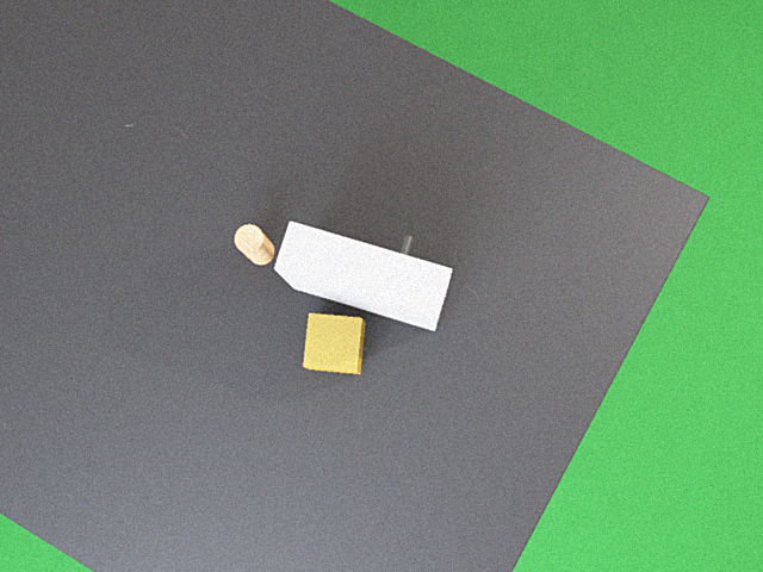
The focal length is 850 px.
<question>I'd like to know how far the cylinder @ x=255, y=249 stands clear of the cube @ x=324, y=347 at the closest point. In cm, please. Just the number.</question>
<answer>9</answer>
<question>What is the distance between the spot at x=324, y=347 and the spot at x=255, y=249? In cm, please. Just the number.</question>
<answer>13</answer>
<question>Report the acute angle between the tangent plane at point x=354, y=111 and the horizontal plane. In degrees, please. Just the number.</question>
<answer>0</answer>
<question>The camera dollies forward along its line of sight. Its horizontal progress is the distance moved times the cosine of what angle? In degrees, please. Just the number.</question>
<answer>81</answer>
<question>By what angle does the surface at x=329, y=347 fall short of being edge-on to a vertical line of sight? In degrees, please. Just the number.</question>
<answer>90</answer>
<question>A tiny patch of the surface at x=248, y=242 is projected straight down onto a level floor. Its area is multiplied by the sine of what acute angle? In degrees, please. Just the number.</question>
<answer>90</answer>
